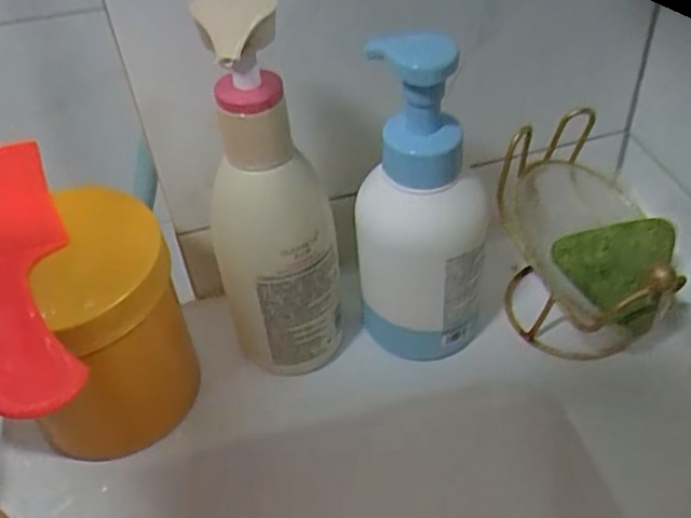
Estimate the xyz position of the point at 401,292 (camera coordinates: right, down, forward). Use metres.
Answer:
(0.036, 0.022, 0.442)

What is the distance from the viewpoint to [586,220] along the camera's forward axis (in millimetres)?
466

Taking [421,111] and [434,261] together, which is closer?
[421,111]

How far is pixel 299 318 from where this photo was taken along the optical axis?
42.3 centimetres

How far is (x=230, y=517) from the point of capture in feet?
1.45

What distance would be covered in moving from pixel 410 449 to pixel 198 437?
13.6cm

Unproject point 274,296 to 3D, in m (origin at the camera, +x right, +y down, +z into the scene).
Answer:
(-0.041, 0.022, 0.406)

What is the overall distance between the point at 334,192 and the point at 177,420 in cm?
18.6

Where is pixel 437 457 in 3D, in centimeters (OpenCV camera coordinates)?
(6.1, 13.0, 45.5)

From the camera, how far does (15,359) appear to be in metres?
0.32

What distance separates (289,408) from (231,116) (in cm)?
20.1

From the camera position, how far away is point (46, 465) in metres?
0.43

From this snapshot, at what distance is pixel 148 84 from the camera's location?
0.41 metres

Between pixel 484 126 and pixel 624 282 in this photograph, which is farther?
pixel 484 126

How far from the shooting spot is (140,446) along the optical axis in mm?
444

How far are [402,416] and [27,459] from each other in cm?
23.2

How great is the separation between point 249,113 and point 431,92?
0.304 ft

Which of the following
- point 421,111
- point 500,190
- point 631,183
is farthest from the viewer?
point 631,183

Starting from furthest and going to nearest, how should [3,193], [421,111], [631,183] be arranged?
[631,183] > [3,193] > [421,111]

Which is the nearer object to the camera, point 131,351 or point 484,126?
point 131,351

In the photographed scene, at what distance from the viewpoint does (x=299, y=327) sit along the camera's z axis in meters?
0.43

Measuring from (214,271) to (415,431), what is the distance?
0.17 metres

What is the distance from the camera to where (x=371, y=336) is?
47.7 cm
